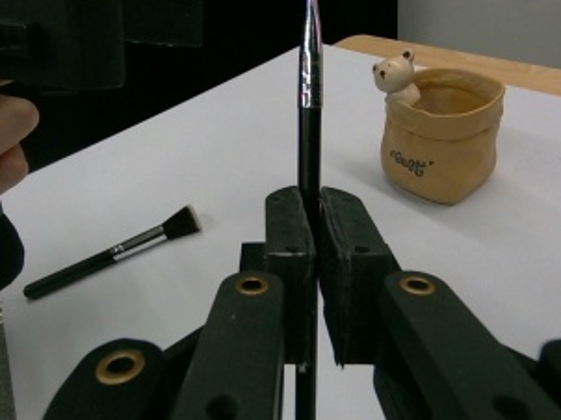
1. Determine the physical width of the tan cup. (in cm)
7.5 centimeters wide.
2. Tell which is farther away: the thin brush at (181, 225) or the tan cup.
I think the thin brush.
